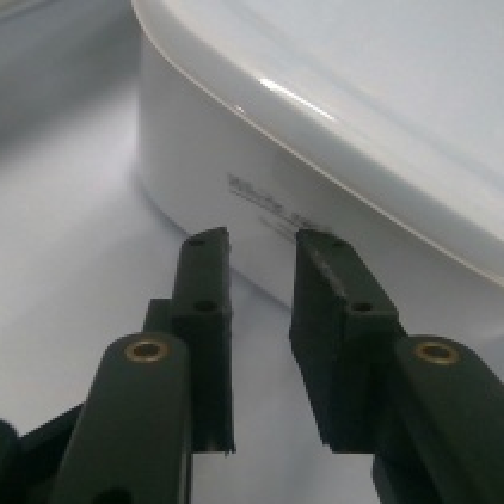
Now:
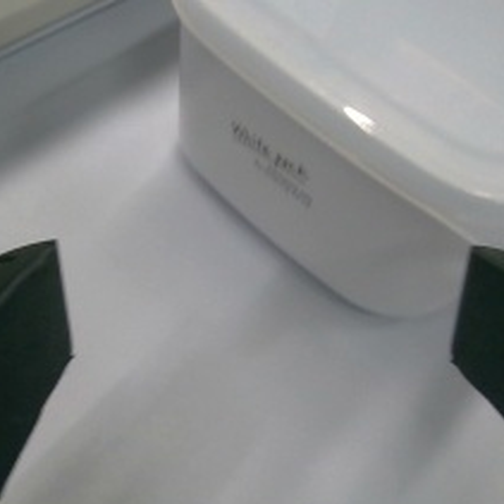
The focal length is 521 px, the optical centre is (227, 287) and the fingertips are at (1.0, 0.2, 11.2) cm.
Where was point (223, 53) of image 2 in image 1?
[202, 87]
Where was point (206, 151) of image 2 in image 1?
[179, 193]
